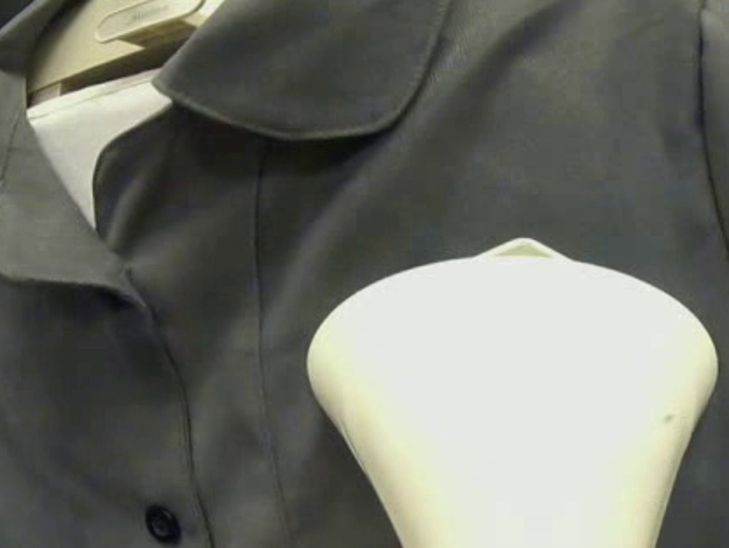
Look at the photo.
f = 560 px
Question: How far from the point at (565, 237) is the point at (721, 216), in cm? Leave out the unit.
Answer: 5.1

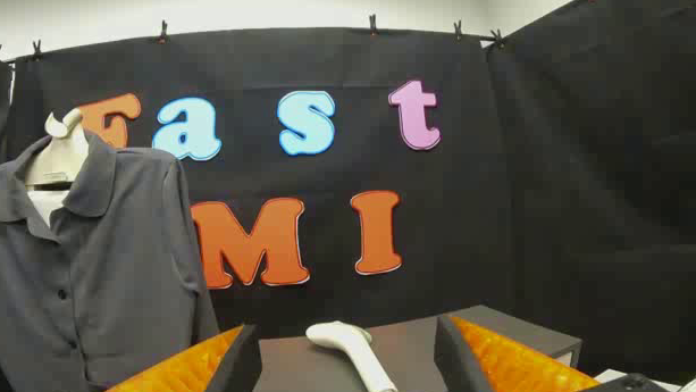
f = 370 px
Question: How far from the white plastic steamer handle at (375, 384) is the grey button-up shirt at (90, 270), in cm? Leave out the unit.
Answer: 42.1

